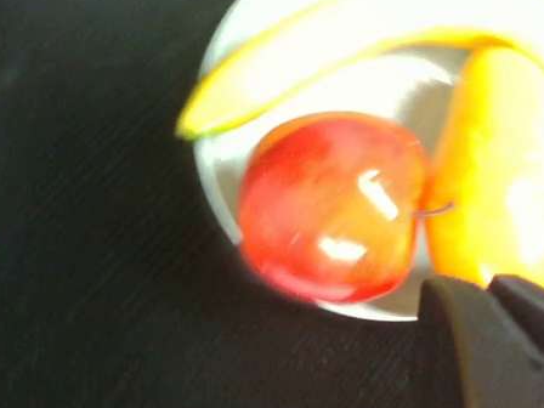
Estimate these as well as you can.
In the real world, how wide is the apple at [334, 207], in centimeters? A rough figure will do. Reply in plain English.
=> The width of the apple at [334, 207] is 7 centimeters.
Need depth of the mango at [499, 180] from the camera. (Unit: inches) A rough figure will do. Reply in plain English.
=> Seen from the camera, the mango at [499, 180] lies at a depth of 12 inches.
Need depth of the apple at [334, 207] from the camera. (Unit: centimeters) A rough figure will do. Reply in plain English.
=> The range from the camera to the apple at [334, 207] is 28 centimeters.
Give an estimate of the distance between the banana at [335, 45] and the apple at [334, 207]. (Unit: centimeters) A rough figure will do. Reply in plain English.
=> The distance from the banana at [335, 45] to the apple at [334, 207] is 10 centimeters.
